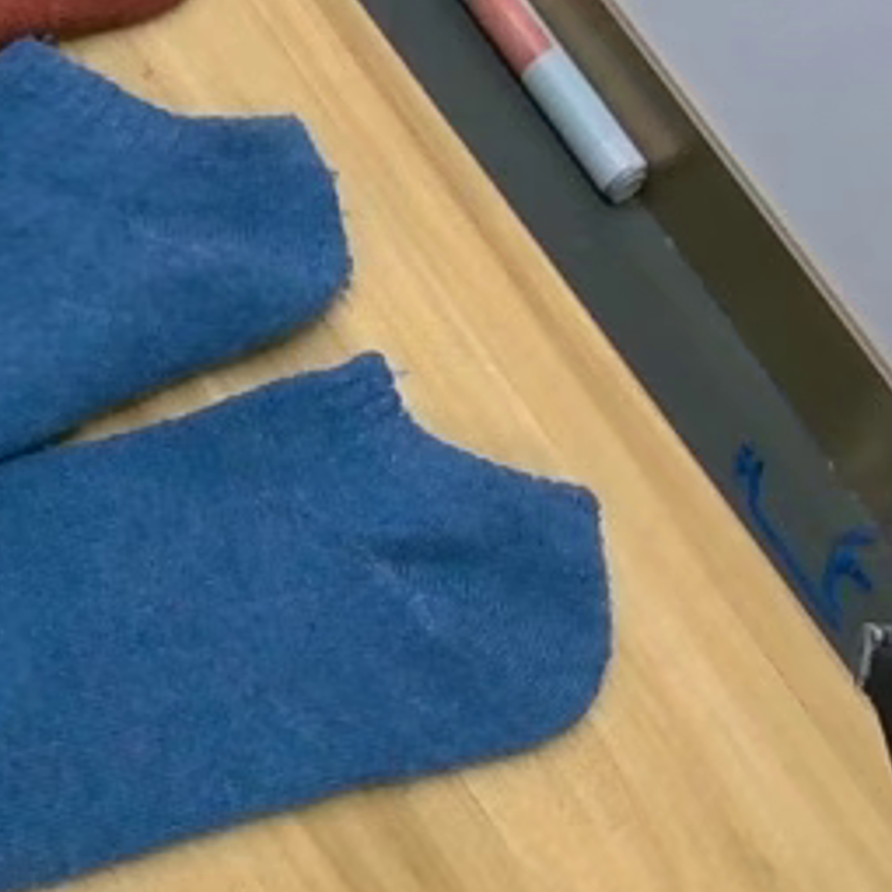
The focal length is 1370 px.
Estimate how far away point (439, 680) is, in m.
0.281
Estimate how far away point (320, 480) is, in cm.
29.2
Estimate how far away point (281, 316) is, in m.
0.308
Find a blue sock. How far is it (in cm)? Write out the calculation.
Location: (271, 599)
Endpoints: (134, 435), (245, 815)
Apparent size = √((245 − 134)² + (815 − 435)²) = 396 px
True size ≈ 8.2 cm
Distance = focal length × true size ÷ apparent size = 1370 × 8.2 ÷ 396 = 28.4 cm
